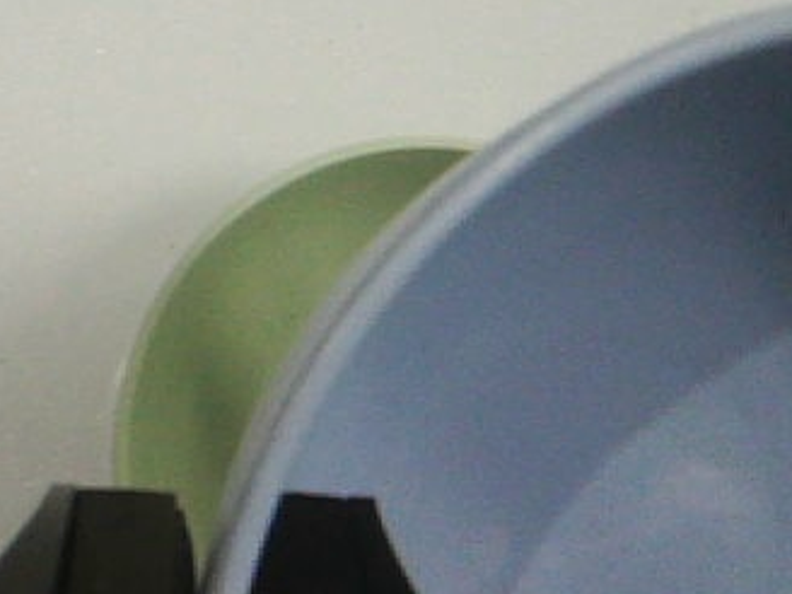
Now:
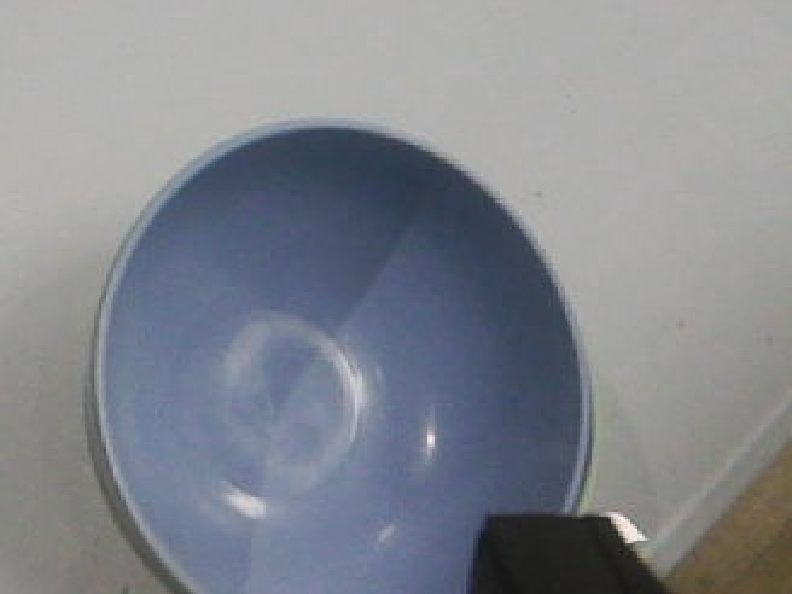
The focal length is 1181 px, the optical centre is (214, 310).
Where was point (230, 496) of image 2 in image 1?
hidden
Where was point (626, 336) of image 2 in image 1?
hidden
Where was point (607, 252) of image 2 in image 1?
hidden
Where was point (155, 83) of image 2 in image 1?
out of view
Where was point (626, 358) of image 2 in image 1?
hidden
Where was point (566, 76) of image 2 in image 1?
out of view
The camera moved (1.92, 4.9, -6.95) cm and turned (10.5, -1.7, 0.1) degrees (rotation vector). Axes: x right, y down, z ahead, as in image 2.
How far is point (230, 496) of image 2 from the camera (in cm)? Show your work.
Same point in image 1: hidden, so can't triangulate
Depth ≈ 32.5 cm
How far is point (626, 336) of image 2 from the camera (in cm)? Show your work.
Same point in image 1: hidden, so can't triangulate
Depth ≈ 37.7 cm
